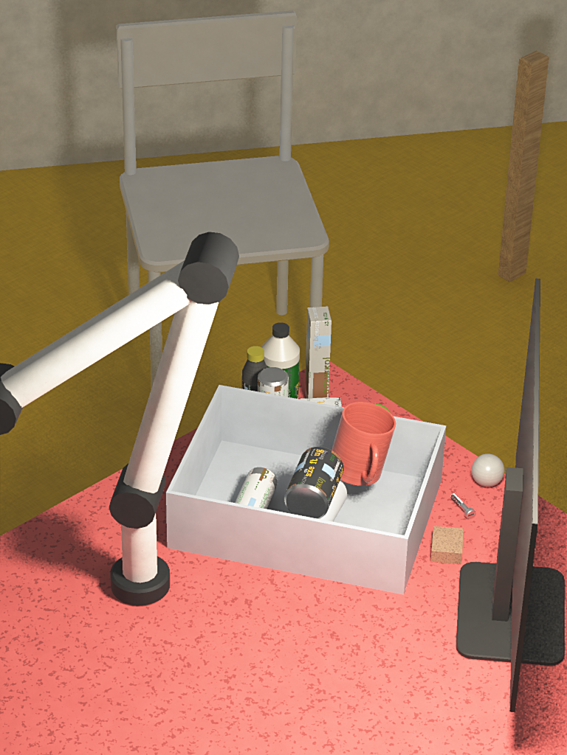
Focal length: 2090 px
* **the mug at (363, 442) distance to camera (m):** 3.4
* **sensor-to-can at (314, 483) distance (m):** 3.4
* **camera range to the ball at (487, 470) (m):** 3.6
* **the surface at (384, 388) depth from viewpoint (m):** 5.1
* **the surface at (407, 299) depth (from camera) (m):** 5.4
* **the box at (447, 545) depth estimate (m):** 3.4
